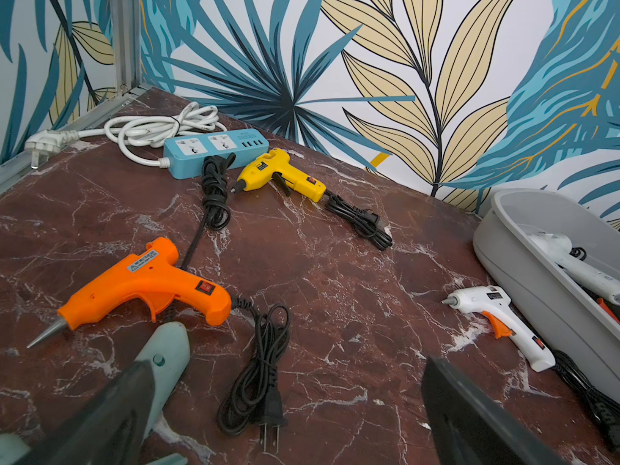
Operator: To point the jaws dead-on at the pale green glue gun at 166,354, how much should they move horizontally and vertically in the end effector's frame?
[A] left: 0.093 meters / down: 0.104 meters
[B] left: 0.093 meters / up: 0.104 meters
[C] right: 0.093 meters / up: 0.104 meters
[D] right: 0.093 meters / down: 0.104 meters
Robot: [A]
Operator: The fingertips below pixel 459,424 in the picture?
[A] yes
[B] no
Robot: [B]
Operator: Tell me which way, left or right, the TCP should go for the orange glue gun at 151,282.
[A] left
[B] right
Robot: [A]
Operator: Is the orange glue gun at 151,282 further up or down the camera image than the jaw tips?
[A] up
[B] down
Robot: [A]
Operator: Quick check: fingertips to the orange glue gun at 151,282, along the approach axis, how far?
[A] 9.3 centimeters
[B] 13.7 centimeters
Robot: [B]
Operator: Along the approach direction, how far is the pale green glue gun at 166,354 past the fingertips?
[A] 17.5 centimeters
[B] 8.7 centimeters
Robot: [B]
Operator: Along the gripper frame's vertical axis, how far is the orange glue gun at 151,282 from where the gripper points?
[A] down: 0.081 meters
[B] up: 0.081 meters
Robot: [A]
